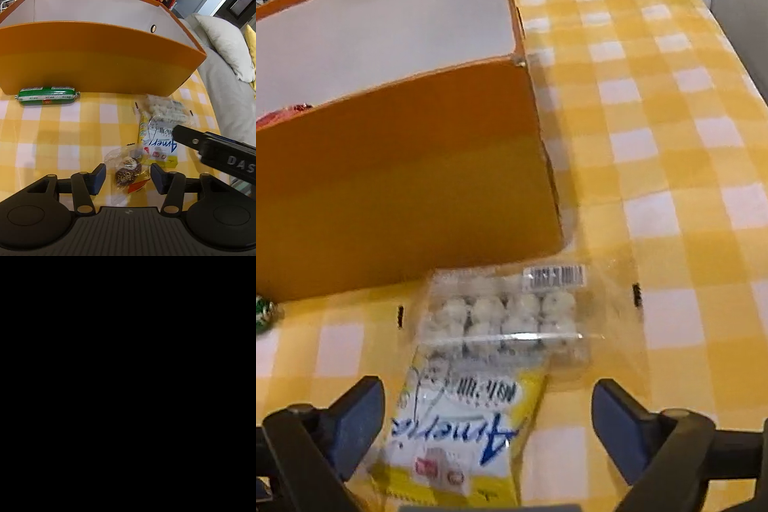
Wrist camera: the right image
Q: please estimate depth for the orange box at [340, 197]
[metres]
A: 0.214
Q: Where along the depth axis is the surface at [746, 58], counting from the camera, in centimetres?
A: 61.3
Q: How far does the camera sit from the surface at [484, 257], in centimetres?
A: 25.5
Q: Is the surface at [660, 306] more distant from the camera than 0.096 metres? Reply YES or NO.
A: YES
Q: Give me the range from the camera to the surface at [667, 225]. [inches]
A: 9.9
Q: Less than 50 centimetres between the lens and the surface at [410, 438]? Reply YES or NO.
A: YES
